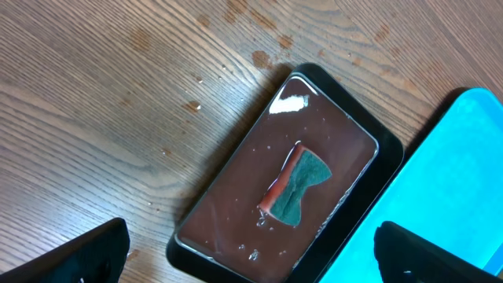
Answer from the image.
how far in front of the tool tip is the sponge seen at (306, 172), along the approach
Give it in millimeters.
189 mm
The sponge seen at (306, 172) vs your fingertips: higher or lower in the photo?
higher
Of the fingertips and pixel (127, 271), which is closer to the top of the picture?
the fingertips
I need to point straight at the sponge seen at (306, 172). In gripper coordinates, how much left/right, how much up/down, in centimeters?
right by 6.6 cm, down by 9.6 cm
